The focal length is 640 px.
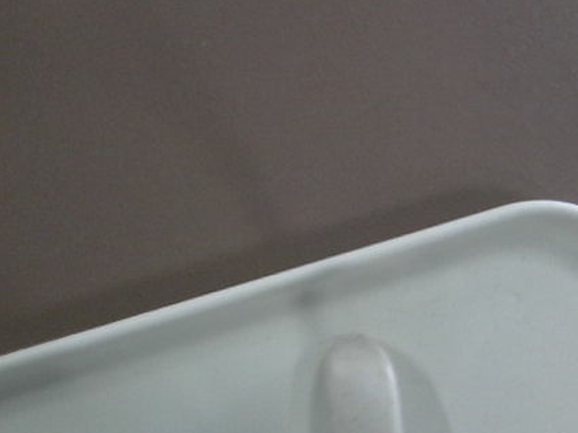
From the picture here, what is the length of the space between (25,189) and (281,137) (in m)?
0.065

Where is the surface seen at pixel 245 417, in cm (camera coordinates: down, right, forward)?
(5.0, -1.1, 16.0)

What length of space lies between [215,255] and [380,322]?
0.148 ft

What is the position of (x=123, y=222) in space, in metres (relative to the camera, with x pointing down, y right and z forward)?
(0.002, -0.041, 0.163)

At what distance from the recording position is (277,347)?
160mm

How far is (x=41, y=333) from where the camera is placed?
0.162 m

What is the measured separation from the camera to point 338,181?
0.538 feet

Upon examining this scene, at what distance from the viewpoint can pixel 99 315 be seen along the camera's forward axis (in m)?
0.162

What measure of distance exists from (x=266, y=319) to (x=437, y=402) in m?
0.049

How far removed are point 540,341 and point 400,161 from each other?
0.059 meters

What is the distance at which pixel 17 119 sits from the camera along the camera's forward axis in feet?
0.532

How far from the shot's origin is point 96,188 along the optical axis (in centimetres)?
16.2

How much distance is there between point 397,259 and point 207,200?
0.050 m

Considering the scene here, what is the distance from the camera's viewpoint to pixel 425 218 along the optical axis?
165mm

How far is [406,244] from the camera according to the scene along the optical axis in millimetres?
158

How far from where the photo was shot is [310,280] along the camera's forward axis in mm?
160

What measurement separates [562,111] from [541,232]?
0.111 feet

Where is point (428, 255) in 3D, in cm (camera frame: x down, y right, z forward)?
(1.0, 3.5, 16.0)
